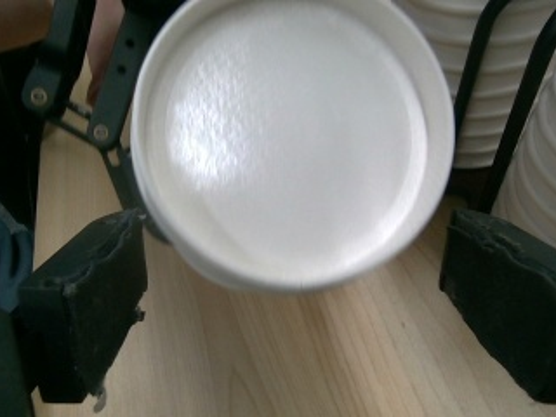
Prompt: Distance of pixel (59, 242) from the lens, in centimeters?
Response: 28.1 cm from the camera.

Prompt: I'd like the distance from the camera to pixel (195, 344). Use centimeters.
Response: The camera is 21.6 cm from pixel (195, 344).

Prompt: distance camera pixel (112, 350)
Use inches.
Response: Somewhere near 2.9 in.

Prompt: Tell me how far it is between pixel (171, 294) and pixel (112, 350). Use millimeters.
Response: Approximately 168 mm.

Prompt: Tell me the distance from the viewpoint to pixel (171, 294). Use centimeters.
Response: That's 23.7 cm.

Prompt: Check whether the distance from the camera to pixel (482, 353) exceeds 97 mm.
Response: Yes

